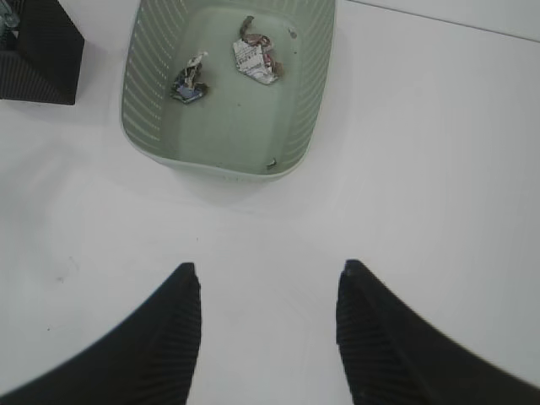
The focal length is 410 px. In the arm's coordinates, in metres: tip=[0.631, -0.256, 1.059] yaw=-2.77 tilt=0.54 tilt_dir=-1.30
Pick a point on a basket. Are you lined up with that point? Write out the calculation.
Basket: pixel (147, 93)
Where the gripper would land: (244, 244)
Error right in the picture ≈ -0.085 m
Error up in the picture ≈ 0.133 m
Picture right, in the arm's axes = (cos(yaw), sin(yaw)) = (cos(-2.77), sin(-2.77)) = (-0.932, -0.363)
Picture up, in the arm's axes = (-sin(yaw), cos(yaw)) = (0.363, -0.932)
Move = error right × picture right + error up × picture up = -0.085 × (-0.932, -0.363) + 0.133 × (0.363, -0.932) = (0.127, -0.093) m
New position = tip + move = (0.631, -0.256) + (0.127, -0.093) = (0.758, -0.349) m
Distance to move = √(0.127² + (-0.093)²) = 0.157 m
Lined up (within 0.02 m)? 0.157 ≥ 0.02, so no
